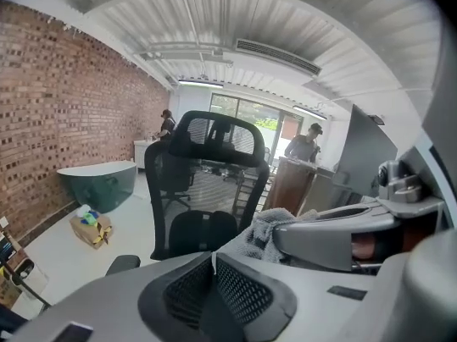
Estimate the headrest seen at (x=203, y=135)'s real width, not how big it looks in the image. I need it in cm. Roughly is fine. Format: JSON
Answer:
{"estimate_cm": 16}
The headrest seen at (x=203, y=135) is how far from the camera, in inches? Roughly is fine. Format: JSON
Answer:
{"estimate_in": 16}
